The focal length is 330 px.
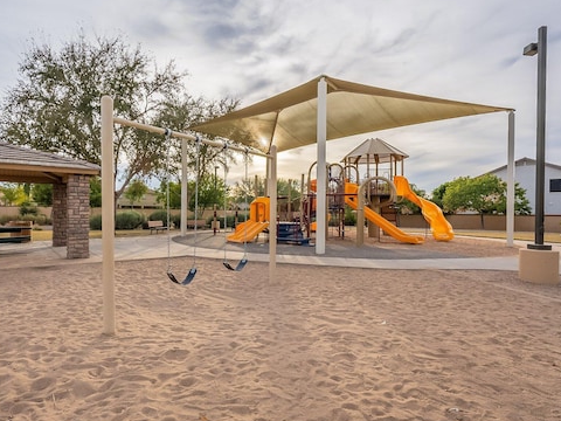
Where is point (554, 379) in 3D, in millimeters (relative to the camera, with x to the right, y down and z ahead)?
(2603, 1621, 3347)

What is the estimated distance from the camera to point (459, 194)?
34659mm

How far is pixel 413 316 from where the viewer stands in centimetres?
521

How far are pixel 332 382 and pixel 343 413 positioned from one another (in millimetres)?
476

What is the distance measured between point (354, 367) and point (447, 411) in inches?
35.3

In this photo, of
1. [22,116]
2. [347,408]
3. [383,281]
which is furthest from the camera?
[22,116]

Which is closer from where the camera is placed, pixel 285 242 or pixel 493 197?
pixel 285 242

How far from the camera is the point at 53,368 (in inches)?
120

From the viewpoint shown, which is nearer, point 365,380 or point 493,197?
point 365,380

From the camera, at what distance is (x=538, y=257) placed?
25.8 ft

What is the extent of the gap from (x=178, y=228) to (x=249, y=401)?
2508 cm

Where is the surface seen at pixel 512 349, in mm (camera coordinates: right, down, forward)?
(2688, 1623, 4050)

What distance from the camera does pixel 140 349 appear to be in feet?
11.9

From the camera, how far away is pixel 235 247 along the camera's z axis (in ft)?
42.1

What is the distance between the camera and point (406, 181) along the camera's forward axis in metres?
18.1

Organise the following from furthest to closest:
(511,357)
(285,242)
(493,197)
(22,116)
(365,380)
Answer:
(493,197) → (22,116) → (285,242) → (511,357) → (365,380)

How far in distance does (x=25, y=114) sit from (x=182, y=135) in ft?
59.5

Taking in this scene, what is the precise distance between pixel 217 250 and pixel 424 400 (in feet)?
31.3

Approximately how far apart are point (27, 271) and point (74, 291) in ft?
8.98

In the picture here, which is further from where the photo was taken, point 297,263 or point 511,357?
point 297,263

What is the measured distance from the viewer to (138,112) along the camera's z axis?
1972 cm

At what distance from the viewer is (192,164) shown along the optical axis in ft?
74.1

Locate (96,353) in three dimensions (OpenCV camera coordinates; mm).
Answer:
(-2058, 1597, 3436)
